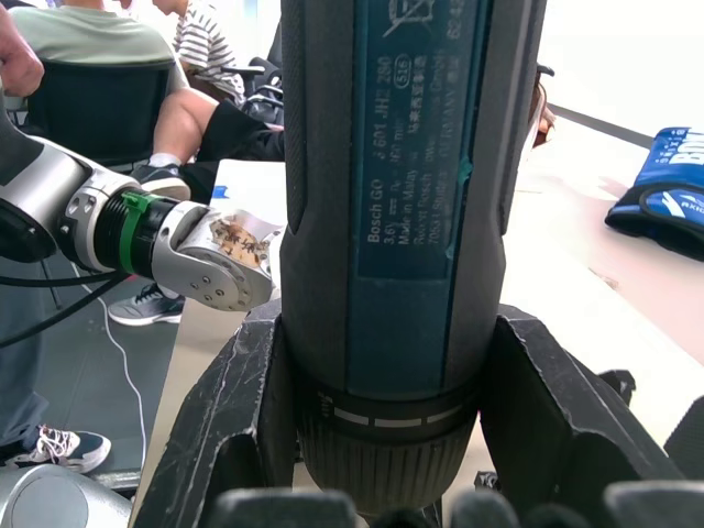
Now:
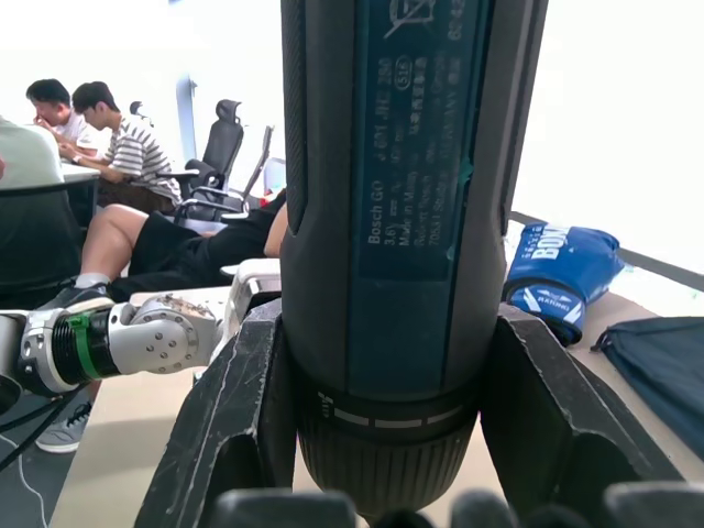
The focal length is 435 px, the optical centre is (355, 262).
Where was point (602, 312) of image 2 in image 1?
out of view
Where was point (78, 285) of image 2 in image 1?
[152, 163]
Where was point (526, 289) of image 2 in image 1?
[665, 193]
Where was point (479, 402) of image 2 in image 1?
on the gripper
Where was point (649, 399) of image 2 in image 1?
out of view
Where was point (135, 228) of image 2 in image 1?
[206, 114]
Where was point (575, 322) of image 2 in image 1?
out of view
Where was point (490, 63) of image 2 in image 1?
on the gripper
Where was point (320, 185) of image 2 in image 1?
on the gripper
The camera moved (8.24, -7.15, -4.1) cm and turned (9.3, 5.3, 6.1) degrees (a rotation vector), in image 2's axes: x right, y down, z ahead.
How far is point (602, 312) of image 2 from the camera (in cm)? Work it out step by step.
In image 1: out of view, so can't triangulate
Depth ~ 66.5 cm
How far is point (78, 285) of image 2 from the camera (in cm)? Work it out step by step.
In image 1: (152, 163)
Lens distortion: small
Without the rotation = (152, 163) rotated by (-9.3, -5.3, -6.1) degrees = (99, 257)
Parallax in y = 257 - 285 = -28 px
Pixels from centre = 257 - 262 = -5 px
Depth = (focal length * move down - pixels from centre * move ahead) / parallax = (435 * (-7.15) - (-5) * (-4.1)) / (-28) = (-3110.25 - 20.5) / (-28) = -3130.75 / (-28) = 111.8 cm
